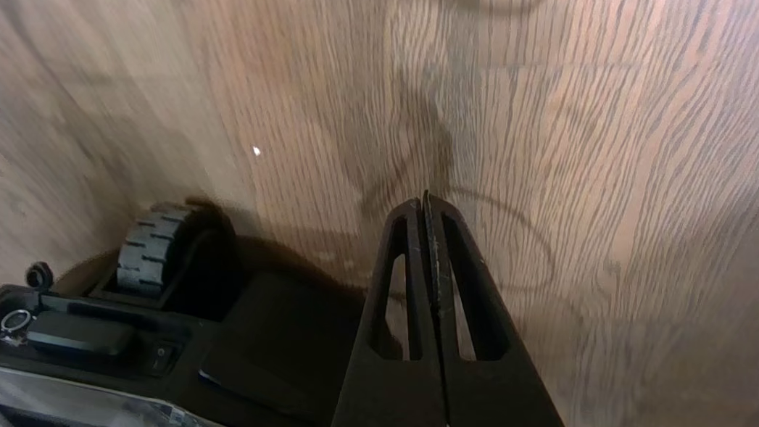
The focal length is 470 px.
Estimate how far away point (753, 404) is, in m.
0.607
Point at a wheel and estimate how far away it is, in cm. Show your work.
Location: (169, 225)
Edge pixels: (121, 290), (190, 206)
Apparent span = √((190 - 121)² + (290 - 206)²) = 109 px
Actual span ≈ 10.8 cm
Distance from the camera = focal length · actual span / apparent span = 470 · 10.8 / 109 = 46.6 cm
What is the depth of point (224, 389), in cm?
37.0
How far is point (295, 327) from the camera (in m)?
0.476
